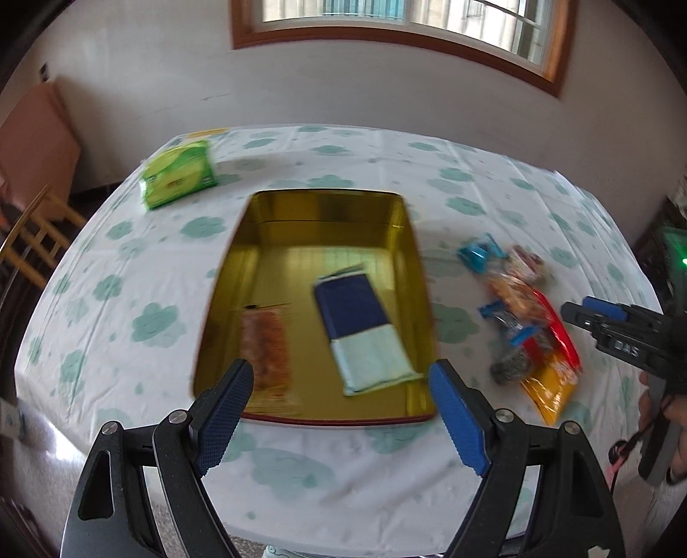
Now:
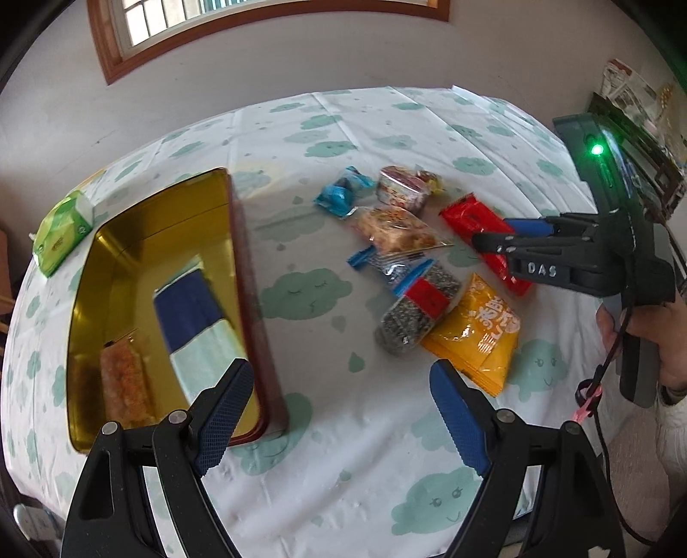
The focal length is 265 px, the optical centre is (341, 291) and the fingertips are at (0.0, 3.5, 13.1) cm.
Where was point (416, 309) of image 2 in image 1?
[527, 357]
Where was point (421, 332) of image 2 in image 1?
[526, 372]
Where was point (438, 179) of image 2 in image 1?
[543, 264]
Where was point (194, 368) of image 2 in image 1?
[361, 357]
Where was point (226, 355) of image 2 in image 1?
[395, 354]
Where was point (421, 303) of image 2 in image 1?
[530, 354]
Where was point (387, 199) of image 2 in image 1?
[508, 269]
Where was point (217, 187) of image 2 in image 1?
[388, 209]
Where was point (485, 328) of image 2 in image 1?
[558, 376]
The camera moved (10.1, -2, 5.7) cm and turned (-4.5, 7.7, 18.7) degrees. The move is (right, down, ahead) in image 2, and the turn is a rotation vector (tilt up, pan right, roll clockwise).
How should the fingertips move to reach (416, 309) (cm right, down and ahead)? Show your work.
Same point in image 1: (527, 357)
Lens distortion: too large to triangulate
Depth by eye ~ 15.3 cm
Right of the camera = (x - centre x) * depth / focal length = (416 - 341) * 15.3 / 265 = 4.3 cm
Down from the camera = (y - centre y) * depth / focal length = (309 - 291) * 15.3 / 265 = 1.0 cm
Offset = (right, down, depth) - fingertips = (4.3, 1.0, 15.3) - (0.0, 3.5, 13.1) = (4.3, -2.5, 2.2) cm
Between the fingers? no
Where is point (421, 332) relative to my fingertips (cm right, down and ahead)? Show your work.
Same point in image 1: (526, 372)
Lens distortion: too large to triangulate
Depth by eye ~ 14.7 cm
Right of the camera ~ 4.6 cm
Down from the camera ~ 2.3 cm
Offset = (right, down, depth) - fingertips = (4.6, 2.3, 14.7) - (0.0, 3.5, 13.1) = (4.6, -1.2, 1.6) cm
Between the fingers? no
